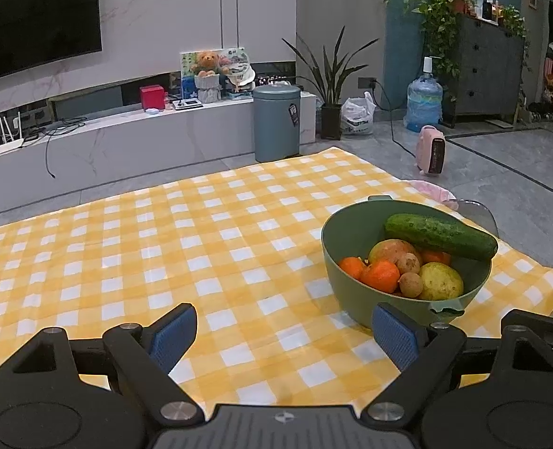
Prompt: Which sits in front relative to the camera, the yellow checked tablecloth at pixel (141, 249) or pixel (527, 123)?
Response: The yellow checked tablecloth at pixel (141, 249)

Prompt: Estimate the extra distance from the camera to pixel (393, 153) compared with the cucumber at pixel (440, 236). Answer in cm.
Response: Approx. 169 centimeters

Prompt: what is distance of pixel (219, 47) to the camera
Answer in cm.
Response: Approx. 190 centimeters

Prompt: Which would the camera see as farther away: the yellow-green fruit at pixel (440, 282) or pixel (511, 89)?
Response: Pixel (511, 89)

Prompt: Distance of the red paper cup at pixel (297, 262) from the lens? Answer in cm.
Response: No red paper cup in view, so I can't say.

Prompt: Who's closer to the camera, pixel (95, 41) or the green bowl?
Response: The green bowl

